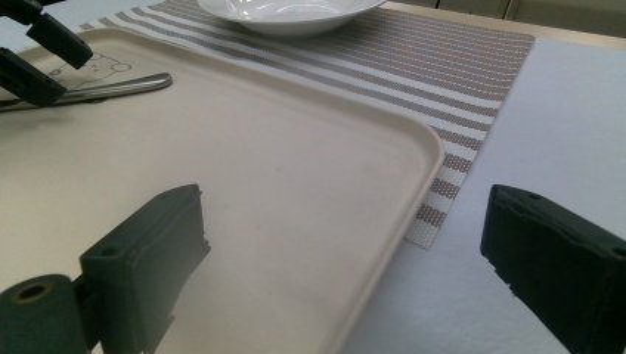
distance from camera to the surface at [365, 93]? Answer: approx. 9.9 in
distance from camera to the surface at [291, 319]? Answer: approx. 5.2 in
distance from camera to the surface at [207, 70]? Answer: approx. 11.0 in
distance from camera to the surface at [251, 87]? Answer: approx. 10.1 in
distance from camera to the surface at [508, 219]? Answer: approx. 3.2 in
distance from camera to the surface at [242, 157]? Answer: approx. 7.9 in
